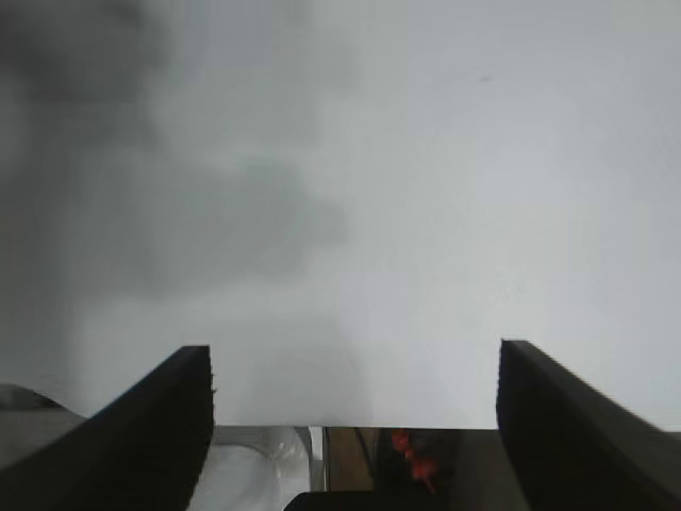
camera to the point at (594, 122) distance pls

27.8cm

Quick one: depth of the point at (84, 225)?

28.1cm

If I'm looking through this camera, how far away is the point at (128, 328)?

29.0cm

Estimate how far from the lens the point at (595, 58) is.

27.3cm

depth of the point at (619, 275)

29.2cm

